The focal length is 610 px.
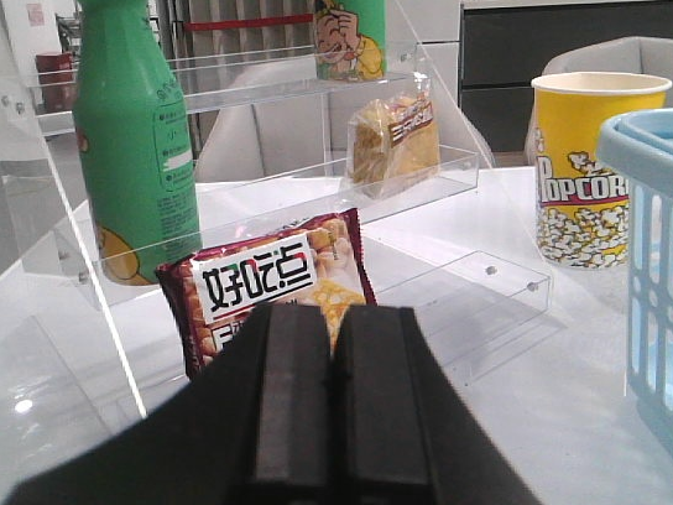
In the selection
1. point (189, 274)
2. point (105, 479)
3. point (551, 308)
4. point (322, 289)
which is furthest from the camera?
point (551, 308)

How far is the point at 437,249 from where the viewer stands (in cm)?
66.6

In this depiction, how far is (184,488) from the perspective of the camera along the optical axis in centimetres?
6.5

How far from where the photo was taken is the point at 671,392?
0.360 metres

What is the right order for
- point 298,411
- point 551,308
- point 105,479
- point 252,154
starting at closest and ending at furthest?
1. point 105,479
2. point 298,411
3. point 551,308
4. point 252,154

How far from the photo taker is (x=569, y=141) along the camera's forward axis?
551mm

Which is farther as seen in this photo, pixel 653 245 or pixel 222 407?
pixel 653 245

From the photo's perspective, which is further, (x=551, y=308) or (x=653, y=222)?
(x=551, y=308)

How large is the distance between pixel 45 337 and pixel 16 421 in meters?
0.116

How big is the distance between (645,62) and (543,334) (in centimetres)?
83.0

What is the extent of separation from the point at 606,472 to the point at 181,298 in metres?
0.263

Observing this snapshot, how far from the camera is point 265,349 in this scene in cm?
10.0

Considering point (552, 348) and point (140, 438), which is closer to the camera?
point (140, 438)

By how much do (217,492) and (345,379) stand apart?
31 millimetres

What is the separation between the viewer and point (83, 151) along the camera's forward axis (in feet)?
1.167

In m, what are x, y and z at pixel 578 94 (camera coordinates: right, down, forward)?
(0.211, -0.138, 0.525)

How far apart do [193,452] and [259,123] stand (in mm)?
983

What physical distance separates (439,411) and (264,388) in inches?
0.99

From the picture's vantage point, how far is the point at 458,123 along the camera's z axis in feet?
3.281

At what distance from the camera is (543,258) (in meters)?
0.627

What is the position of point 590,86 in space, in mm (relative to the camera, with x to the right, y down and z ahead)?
(254, -166, 601)

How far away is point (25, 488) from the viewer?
6.3cm

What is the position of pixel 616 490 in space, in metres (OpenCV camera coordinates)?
(0.155, 0.131, 0.349)
